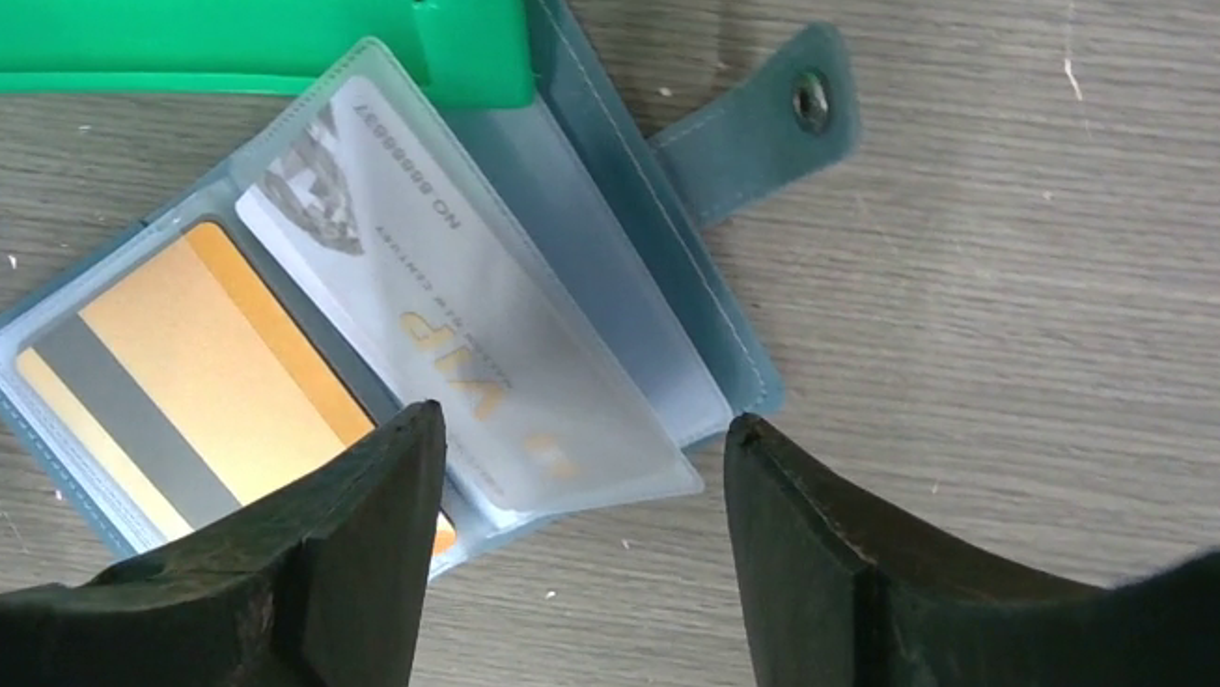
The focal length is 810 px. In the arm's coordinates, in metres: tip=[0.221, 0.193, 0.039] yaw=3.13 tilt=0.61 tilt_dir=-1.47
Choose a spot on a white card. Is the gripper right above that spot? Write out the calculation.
White card: pixel (465, 331)
Going straight down, the gripper lands at: (584, 414)
Gap right in the picture ≈ -0.022 m
Gap up in the picture ≈ 0.017 m
Picture right, in the arm's axes = (cos(yaw), sin(yaw)) = (cos(3.13), sin(3.13)) = (-1.000, 0.012)
Picture up, in the arm's axes = (-sin(yaw), cos(yaw)) = (-0.012, -1.000)
Move = gap right · picture right + gap up · picture up = -0.022 · (-1.000, 0.012) + 0.017 · (-0.012, -1.000) = (0.022, -0.017) m
New position = tip + move = (0.221, 0.193) + (0.022, -0.017) = (0.243, 0.176) m
Distance to move = √(0.022² + (-0.017)²) = 0.028 m
Lined up (within 0.02 m)? 0.028 ≥ 0.02, so no
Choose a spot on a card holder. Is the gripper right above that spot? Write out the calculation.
Card holder: pixel (597, 256)
Going straight down, the gripper lands at: (584, 414)
Gap right in the picture ≈ 0.003 m
Gap up in the picture ≈ 0.029 m
Picture right, in the arm's axes = (cos(yaw), sin(yaw)) = (cos(3.13), sin(3.13)) = (-1.000, 0.012)
Picture up, in the arm's axes = (-sin(yaw), cos(yaw)) = (-0.012, -1.000)
Move = gap right · picture right + gap up · picture up = 0.003 · (-1.000, 0.012) + 0.029 · (-0.012, -1.000) = (-0.003, -0.029) m
New position = tip + move = (0.221, 0.193) + (-0.003, -0.029) = (0.218, 0.164) m
Distance to move = √((-0.003)² + (-0.029)²) = 0.029 m
Lined up (within 0.02 m)? 0.029 ≥ 0.02, so no
